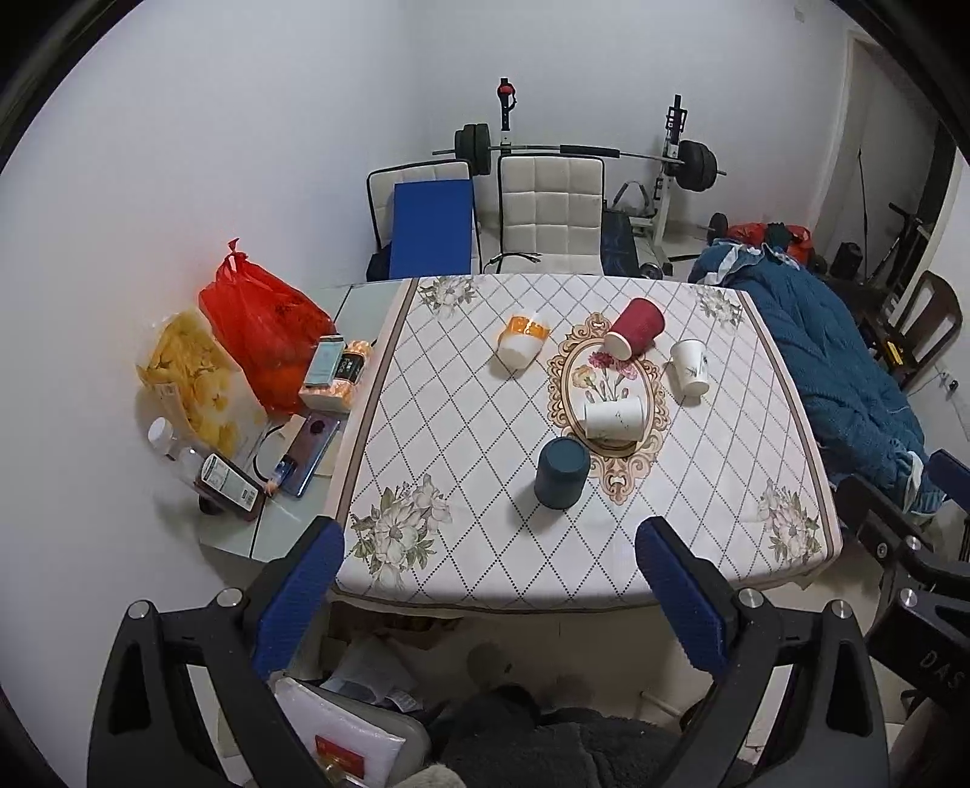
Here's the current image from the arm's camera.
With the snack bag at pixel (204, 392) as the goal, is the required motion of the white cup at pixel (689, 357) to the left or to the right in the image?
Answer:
left
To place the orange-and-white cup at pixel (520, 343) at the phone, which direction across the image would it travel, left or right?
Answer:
left
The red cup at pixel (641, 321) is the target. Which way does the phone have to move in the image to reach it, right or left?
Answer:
right
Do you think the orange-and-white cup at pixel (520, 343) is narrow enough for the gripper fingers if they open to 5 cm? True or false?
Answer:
false
